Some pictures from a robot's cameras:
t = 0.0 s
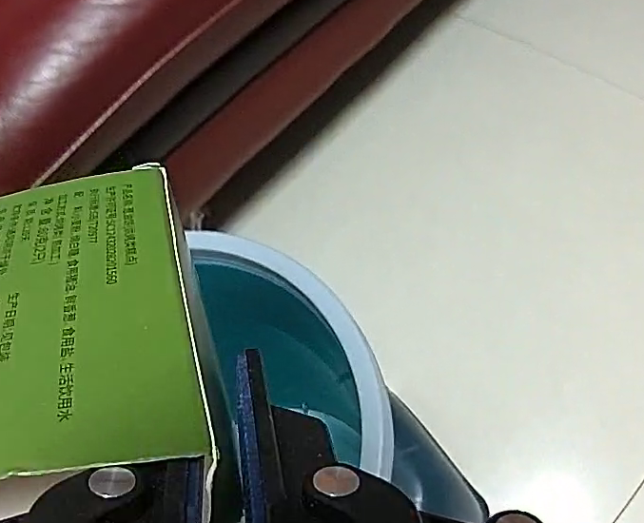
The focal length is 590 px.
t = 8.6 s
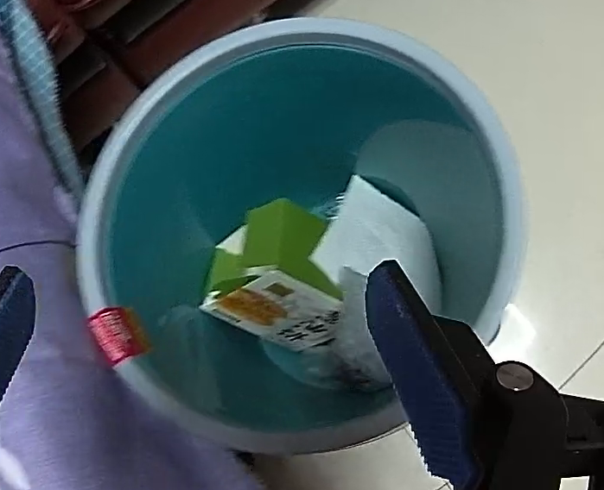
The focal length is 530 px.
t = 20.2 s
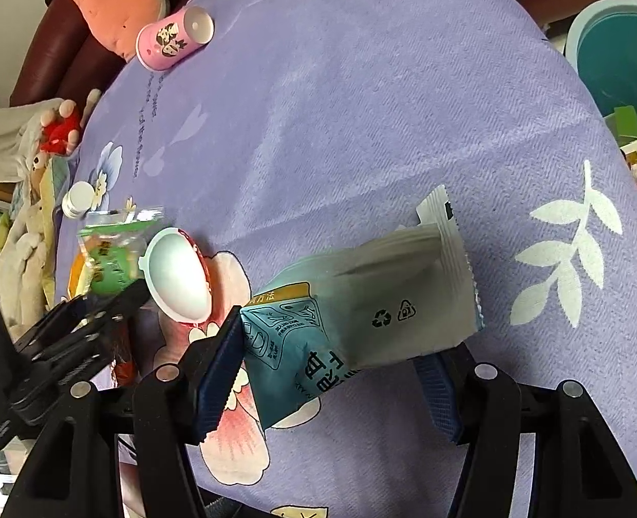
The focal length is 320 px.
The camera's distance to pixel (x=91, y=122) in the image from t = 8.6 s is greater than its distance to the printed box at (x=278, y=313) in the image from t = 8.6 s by 26.7 cm.
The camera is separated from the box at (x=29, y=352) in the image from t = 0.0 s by 11.2 cm.
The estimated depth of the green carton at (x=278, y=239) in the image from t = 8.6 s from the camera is 34.4 cm.
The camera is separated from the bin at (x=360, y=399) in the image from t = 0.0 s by 24.5 cm.
